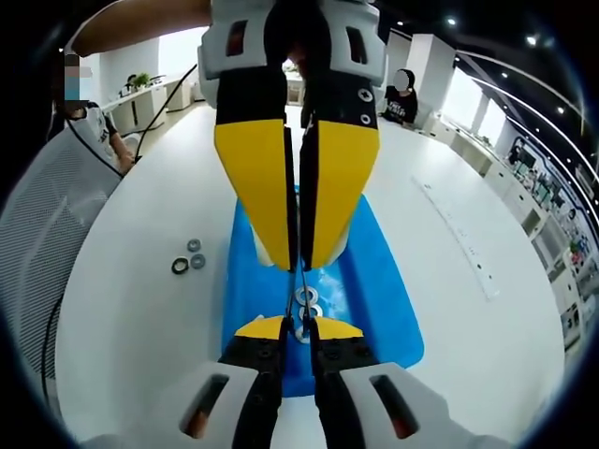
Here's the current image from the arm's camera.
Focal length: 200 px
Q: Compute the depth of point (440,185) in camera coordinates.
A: Roughly 14.7in from the viewpoint.
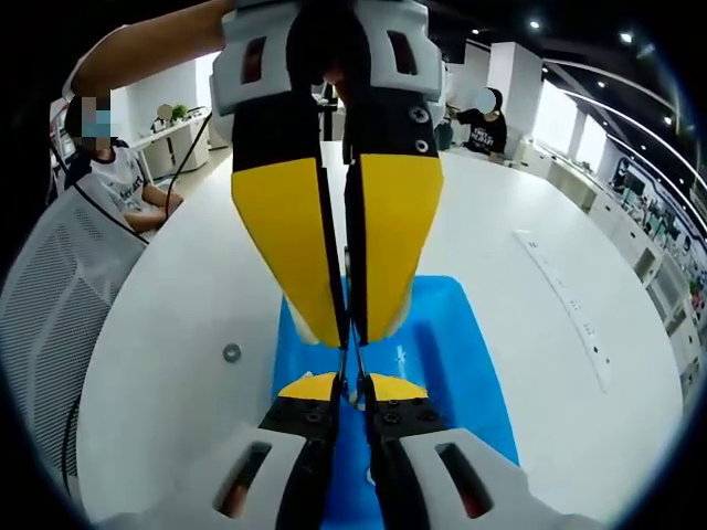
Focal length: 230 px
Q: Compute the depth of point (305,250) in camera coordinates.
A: Roughly 2.1in from the viewpoint.
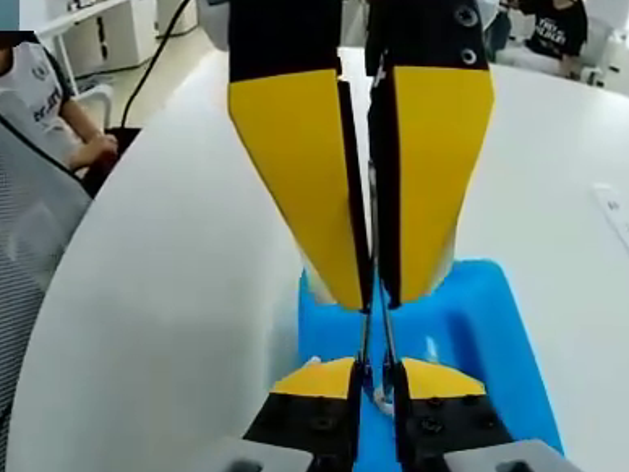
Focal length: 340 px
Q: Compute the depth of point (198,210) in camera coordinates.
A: Roughly 12.0in from the viewpoint.
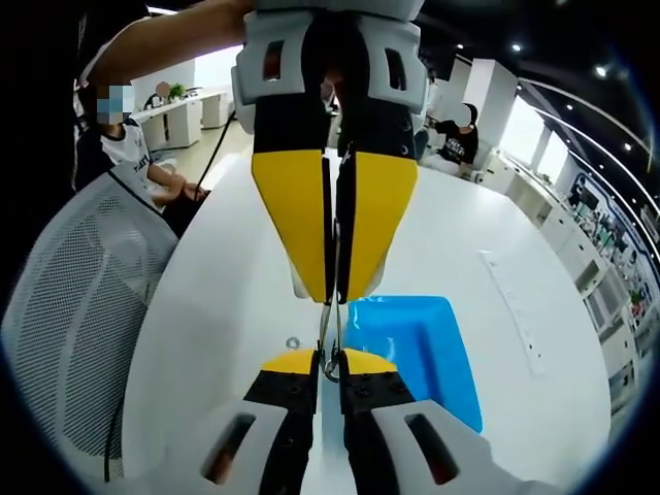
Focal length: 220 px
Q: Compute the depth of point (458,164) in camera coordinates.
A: Roughly 67.3in from the viewpoint.
